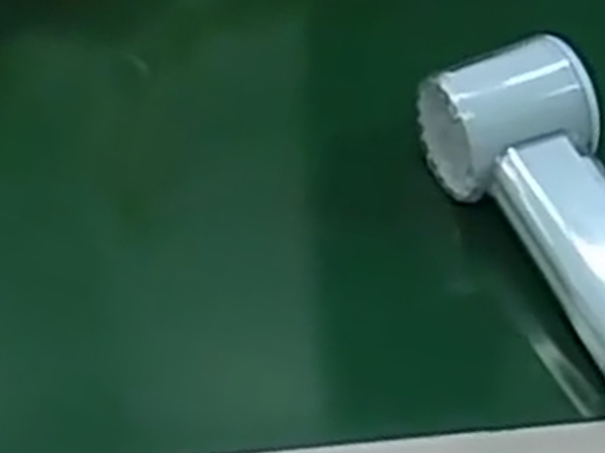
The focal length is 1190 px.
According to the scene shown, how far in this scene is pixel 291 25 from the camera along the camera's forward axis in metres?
1.065

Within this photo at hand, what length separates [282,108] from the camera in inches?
44.78

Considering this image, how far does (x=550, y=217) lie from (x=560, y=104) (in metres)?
0.051

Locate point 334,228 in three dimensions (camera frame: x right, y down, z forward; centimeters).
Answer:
(3.3, 0.1, 123.0)

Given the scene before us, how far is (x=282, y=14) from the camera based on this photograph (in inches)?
41.58

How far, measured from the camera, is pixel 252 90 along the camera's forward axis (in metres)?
1.130

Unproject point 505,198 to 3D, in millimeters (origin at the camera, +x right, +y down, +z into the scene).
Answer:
(81, -11, 479)

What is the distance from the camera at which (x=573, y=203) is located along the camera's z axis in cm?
46.5

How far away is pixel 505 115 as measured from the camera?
48.2 cm

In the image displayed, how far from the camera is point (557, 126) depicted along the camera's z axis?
1.581 feet

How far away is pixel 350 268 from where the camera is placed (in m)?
1.262

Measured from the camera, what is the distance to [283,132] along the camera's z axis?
3.796 feet

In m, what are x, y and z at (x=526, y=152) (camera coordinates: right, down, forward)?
(0.089, -0.030, 0.479)
